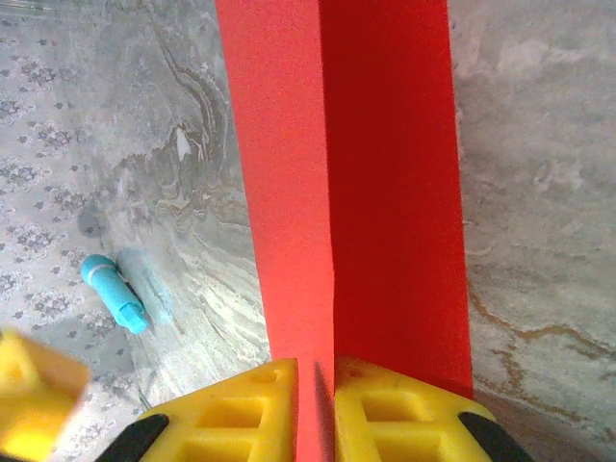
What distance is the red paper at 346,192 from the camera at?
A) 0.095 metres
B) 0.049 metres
A)
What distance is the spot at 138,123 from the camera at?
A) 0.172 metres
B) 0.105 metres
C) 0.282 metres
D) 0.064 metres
C)
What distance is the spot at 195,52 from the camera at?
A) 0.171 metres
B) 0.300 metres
A)
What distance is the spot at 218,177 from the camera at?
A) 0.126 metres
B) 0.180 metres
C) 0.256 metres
B)
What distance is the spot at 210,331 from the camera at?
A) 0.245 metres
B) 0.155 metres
A)
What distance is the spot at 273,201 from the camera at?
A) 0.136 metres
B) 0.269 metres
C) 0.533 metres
A)
